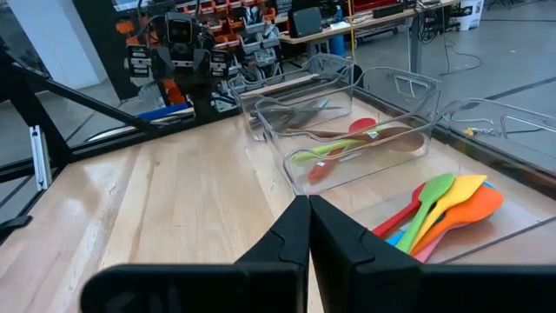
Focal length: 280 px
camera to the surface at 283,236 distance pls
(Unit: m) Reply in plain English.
It's about 0.07 m away.
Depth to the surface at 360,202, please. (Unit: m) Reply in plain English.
Approximately 0.37 m.
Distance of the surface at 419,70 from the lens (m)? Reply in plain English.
2.99 m.
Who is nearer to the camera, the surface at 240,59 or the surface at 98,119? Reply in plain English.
Closer: the surface at 240,59
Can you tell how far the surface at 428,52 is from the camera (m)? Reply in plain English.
3.83 m from the camera.
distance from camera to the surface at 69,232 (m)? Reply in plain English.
Close to 0.44 m.
